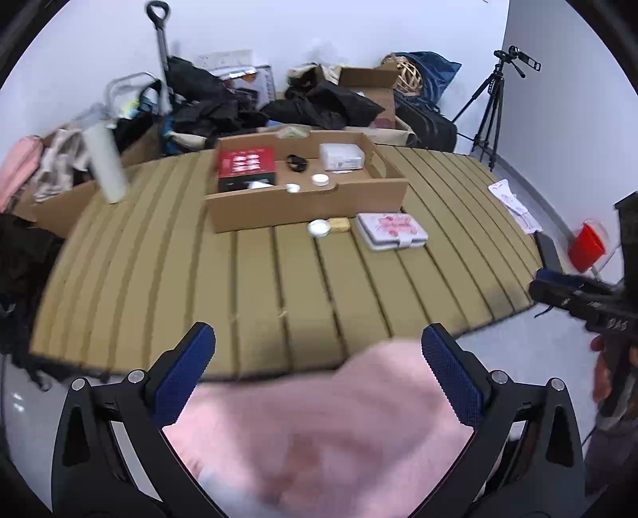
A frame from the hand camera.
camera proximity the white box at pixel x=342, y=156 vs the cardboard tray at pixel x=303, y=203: cardboard tray
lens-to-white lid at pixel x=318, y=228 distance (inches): 14.1
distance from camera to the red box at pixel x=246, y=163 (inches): 16.6
